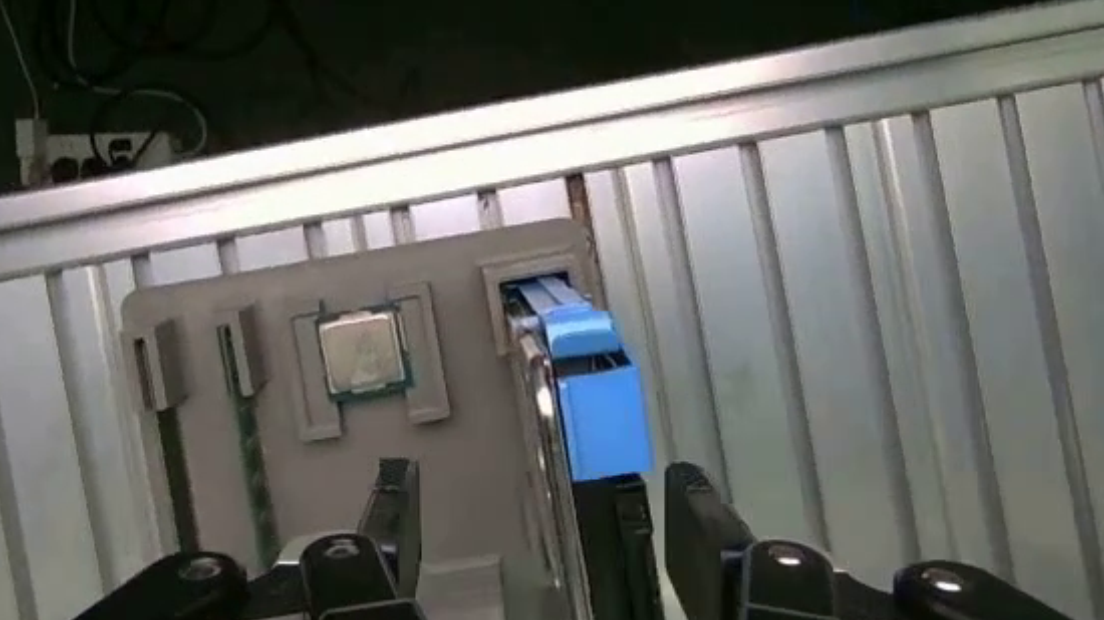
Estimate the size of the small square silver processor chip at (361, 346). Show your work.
Physical span ≈ 3.5 cm
Opposite edges: (356, 311), (369, 392)
Span in the image = √((369 - 356)² + (392 - 311)²) = 82 px
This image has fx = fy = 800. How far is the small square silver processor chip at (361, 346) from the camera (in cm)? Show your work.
Depth = focal length · physical span / span in the image = 800 · 3.5 / 82 = 34.1 cm
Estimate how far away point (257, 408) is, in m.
0.347
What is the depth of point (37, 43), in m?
1.189
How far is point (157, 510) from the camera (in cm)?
33.5
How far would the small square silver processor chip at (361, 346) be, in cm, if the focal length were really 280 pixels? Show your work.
Depth = focal length · physical span / span in the image = 280 · 3.5 / 82 = 12.0 cm
